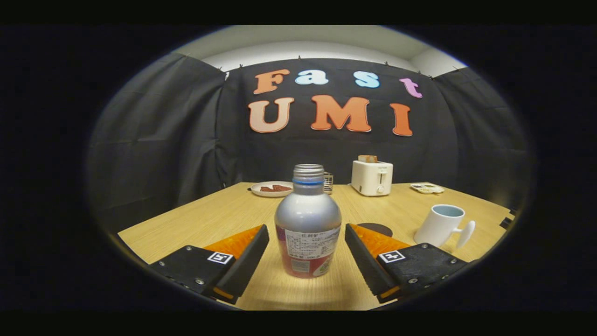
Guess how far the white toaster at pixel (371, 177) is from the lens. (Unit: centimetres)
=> The white toaster at pixel (371, 177) has a depth from the camera of 48.2 cm.
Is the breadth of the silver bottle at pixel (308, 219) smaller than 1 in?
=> no
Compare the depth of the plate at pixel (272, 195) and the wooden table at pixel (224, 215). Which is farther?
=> Between the plate at pixel (272, 195) and the wooden table at pixel (224, 215), the greater distance from the camera belongs to the plate.
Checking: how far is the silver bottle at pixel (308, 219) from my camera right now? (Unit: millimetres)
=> The range from the camera to the silver bottle at pixel (308, 219) is 129 mm.
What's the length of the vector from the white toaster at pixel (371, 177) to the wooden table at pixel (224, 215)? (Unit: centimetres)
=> The estimated distance from the wooden table at pixel (224, 215) to the white toaster at pixel (371, 177) is 47.8 cm.
